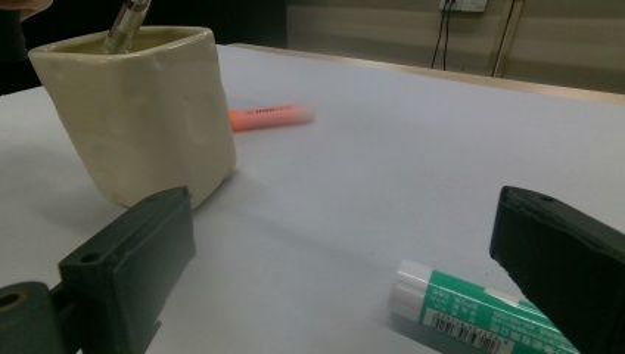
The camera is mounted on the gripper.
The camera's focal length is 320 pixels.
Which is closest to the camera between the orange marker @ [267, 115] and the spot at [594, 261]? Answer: The spot at [594, 261]
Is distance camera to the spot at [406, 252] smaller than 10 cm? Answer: No
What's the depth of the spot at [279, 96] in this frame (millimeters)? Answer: 392 mm
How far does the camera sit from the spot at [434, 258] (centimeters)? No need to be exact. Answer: 18 cm
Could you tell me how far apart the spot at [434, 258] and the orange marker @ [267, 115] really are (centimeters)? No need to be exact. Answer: 21 cm
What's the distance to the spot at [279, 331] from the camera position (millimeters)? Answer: 150 mm
